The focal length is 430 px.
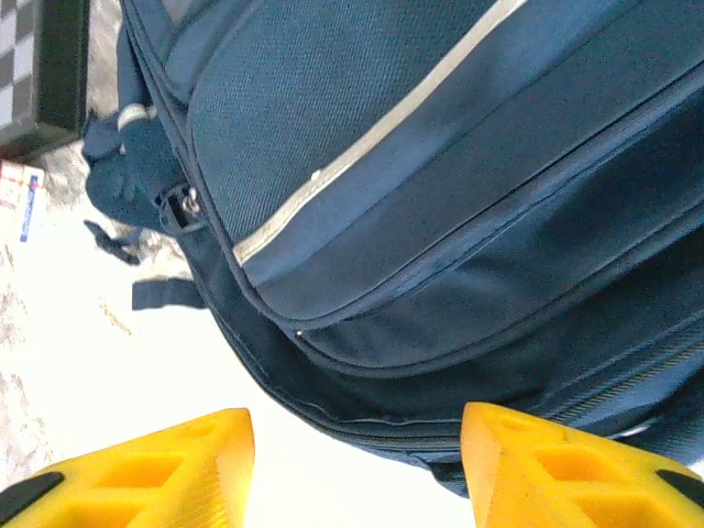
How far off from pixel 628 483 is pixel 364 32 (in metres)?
0.169

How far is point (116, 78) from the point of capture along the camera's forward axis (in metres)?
0.413

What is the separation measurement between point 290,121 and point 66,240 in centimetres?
37.2

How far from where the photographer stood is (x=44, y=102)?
0.410m

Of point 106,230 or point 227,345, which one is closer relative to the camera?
point 227,345

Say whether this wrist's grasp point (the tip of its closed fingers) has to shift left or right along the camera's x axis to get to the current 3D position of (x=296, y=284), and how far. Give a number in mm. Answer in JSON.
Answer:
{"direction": "left", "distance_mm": 25}

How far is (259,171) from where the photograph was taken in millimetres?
199

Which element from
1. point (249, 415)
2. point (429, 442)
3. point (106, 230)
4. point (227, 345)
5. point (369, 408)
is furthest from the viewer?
point (106, 230)

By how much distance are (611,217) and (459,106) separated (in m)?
0.059

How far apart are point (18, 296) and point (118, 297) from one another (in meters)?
0.203

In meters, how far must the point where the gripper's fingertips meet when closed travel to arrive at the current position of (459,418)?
0.073

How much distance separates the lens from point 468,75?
0.459ft

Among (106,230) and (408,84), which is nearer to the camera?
(408,84)

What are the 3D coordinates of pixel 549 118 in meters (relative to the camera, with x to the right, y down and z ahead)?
(0.058, -0.044, 0.127)

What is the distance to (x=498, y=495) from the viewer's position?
2.86 inches

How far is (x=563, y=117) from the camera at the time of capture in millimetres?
125

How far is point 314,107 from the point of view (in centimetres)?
18.3

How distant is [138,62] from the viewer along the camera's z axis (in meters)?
0.314

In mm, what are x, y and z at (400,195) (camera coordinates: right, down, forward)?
(17, -25, 155)

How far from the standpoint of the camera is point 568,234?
138 millimetres

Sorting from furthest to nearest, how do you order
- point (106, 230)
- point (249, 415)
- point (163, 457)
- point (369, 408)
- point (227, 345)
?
point (106, 230), point (227, 345), point (369, 408), point (249, 415), point (163, 457)

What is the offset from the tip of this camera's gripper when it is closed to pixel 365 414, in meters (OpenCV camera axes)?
(0.004, 0.026, 0.082)

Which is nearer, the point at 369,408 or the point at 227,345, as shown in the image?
the point at 369,408

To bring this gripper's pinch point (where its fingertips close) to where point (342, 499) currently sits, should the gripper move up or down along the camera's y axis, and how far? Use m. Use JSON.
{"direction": "down", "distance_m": 0.106}

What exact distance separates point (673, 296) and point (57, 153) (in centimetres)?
55.1

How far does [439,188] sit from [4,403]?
1.915ft

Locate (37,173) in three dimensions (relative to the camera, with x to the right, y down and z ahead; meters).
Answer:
(-0.348, -0.101, 0.469)
